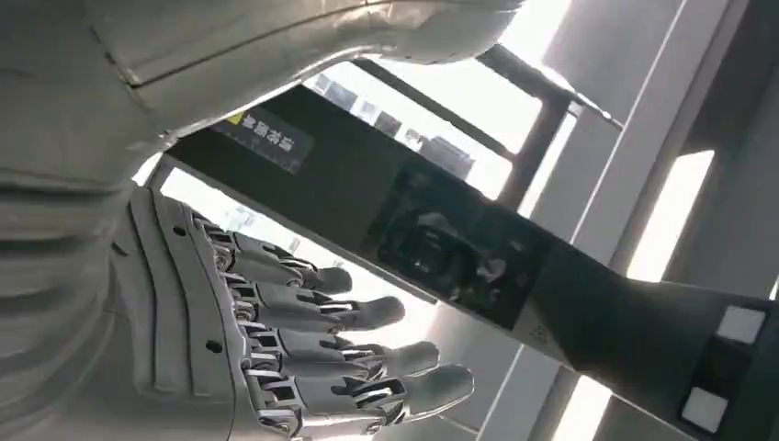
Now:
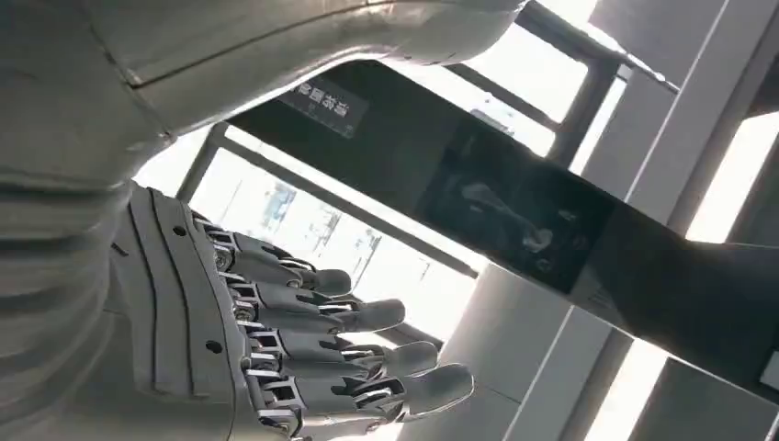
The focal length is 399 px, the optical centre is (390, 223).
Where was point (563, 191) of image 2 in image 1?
[508, 225]
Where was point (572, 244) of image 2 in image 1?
[515, 281]
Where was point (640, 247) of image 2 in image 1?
[579, 284]
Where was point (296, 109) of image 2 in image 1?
[239, 143]
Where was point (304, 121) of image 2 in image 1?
[248, 155]
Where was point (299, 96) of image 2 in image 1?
[244, 130]
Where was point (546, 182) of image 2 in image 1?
[491, 215]
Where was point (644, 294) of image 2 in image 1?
[583, 329]
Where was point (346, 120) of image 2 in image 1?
[291, 155]
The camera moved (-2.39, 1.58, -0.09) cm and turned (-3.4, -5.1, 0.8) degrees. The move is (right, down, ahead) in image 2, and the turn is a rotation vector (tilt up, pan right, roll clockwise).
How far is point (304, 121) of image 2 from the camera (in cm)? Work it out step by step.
Same point in image 1: (248, 155)
Lens distortion: small
Without the rotation = (248, 155) rotated by (3.4, 5.1, -0.8) degrees = (284, 134)
Parallax in x = 284 - 304 = -20 px
Pixels from centre = 284 - 390 = -106 px
Depth = (focal length * move right - pixels from centre * move ahead) / parallax = (399 * (-2.39) - (-106) * (-0.09)) / (-20) = (-953.61 - 9.54) / (-20) = -963.15 / (-20) = 48.2 cm
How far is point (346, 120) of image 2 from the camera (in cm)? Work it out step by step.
Same point in image 1: (291, 155)
Lens distortion: small
Without the rotation = (291, 155) rotated by (3.4, 5.1, -0.8) degrees = (326, 133)
Parallax in x = 326 - 346 = -20 px
Pixels from centre = 326 - 390 = -64 px
Depth = (focal length * move right - pixels from centre * move ahead) / parallax = (399 * (-2.39) - (-64) * (-0.09)) / (-20) = (-953.61 - 5.76) / (-20) = -959.37 / (-20) = 48.0 cm
